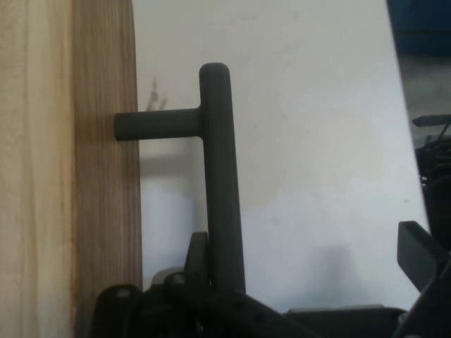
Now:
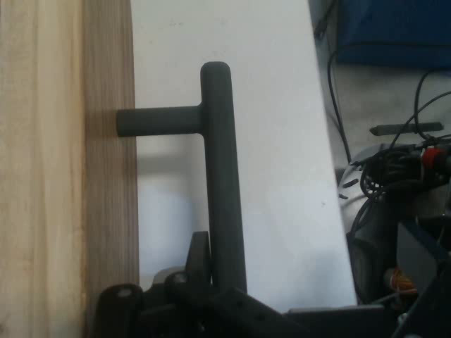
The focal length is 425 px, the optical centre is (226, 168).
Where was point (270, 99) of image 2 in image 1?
[349, 91]
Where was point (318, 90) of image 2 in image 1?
[399, 81]
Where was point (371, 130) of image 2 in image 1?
[414, 121]
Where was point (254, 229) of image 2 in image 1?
[335, 226]
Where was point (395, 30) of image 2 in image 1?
[441, 18]
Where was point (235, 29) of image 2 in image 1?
[309, 19]
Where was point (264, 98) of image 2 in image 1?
[342, 90]
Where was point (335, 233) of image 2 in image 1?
hidden
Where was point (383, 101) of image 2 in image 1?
[427, 91]
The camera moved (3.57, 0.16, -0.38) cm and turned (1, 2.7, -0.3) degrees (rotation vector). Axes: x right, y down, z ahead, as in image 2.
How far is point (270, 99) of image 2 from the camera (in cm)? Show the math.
Match in image 1: (349, 91)
Lens distortion: small
Without the rotation = (349, 91) rotated by (-1, -2.7, 0.3) degrees = (328, 100)
Shift in x = 328 - 270 = 58 px
Pixels from centre = 328 - 226 = 102 px
Depth = (focal length * move right - pixels from centre * move ahead) / shift = (425 * 3.57 - 102 * (-0.38)) / 58 = (1517.25 - (-38.76)) / 58 = 1556.01 / 58 = 26.8 cm
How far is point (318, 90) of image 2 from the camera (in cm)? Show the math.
Match in image 1: (399, 81)
Lens distortion: small
Without the rotation = (399, 81) rotated by (-1, -2.7, 0.3) degrees = (376, 91)
Shift in x = 376 - 318 = 58 px
Pixels from centre = 376 - 226 = 150 px
Depth = (focal length * move right - pixels from centre * move ahead) / shift = (425 * 3.57 - 150 * (-0.38)) / 58 = (1517.25 - (-57)) / 58 = 1574.25 / 58 = 27.1 cm
